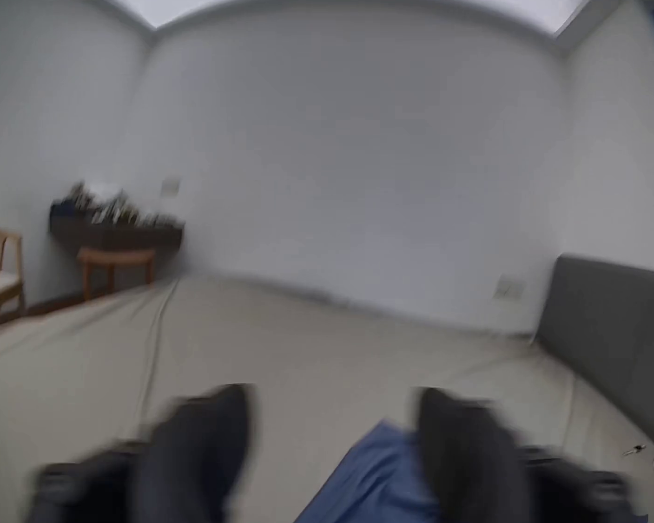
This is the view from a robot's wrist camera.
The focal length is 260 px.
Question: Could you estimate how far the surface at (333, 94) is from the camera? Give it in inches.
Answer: 51.6 in

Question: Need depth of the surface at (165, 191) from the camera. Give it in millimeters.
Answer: 1600 mm

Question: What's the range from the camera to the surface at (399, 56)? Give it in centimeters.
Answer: 120.0 cm

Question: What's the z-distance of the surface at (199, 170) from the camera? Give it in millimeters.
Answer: 1526 mm

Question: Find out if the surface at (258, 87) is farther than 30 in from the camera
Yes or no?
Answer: yes

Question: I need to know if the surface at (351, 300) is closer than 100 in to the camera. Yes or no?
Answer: yes

